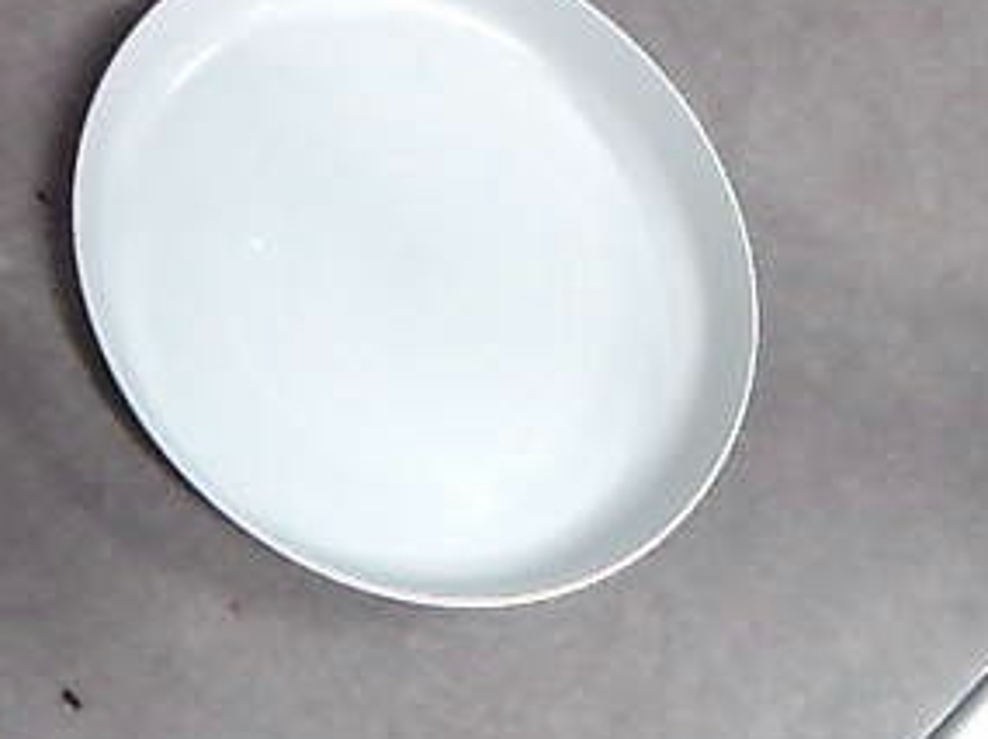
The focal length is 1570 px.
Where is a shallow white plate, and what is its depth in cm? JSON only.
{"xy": [417, 265], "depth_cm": 42.1}
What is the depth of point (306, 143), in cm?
41.7
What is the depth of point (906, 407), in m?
0.48
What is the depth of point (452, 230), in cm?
42.8
